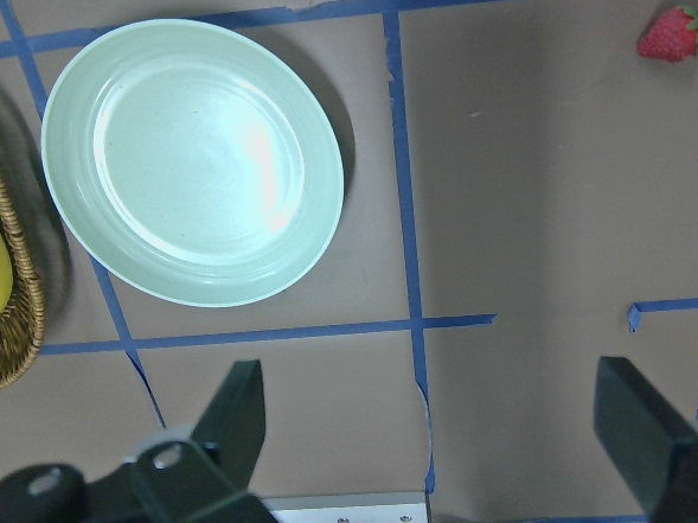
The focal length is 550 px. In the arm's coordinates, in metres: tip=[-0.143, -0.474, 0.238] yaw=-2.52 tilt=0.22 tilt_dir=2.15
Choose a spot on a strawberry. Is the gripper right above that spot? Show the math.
Strawberry: pixel (672, 39)
Spot straight below the gripper: (415, 148)
Error right in the image ≈ 0.147 m
Error up in the image ≈ 0.070 m
Image right, in the arm's axes = (cos(yaw), sin(yaw)) = (cos(-2.52), sin(-2.52)) = (-0.813, -0.582)
Image up, in the arm's axes = (-sin(yaw), cos(yaw)) = (0.582, -0.813)
Move = error right × image right + error up × image up = 0.147 × (-0.813, -0.582) + 0.070 × (0.582, -0.813) = (-0.079, -0.142) m
Goal = tip + move = (-0.143, -0.474) + (-0.079, -0.142) = (-0.222, -0.616) m
Distance to move = √((-0.079)² + (-0.142)²) = 0.162 m
Lined up (within 0.02 m)? 0.162 ≥ 0.02, so no
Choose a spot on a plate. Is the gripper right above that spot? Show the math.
Plate: pixel (193, 164)
Spot straight below the gripper: (415, 148)
Error right in the image ≈ -0.150 m
Error up in the image ≈ -0.007 m
Image right, in the arm's axes = (cos(yaw), sin(yaw)) = (cos(-2.52), sin(-2.52)) = (-0.813, -0.582)
Image up, in the arm's axes = (-sin(yaw), cos(yaw)) = (0.582, -0.813)
Move = error right × image right + error up × image up = -0.150 × (-0.813, -0.582) + (-0.007) × (0.582, -0.813) = (0.118, 0.093) m
Goal = tip + move = (-0.143, -0.474) + (0.118, 0.093) = (-0.025, -0.381) m
Distance to move = √(0.118² + 0.093²) = 0.150 m
Lined up (within 0.02 m)? 0.150 ≥ 0.02, so no
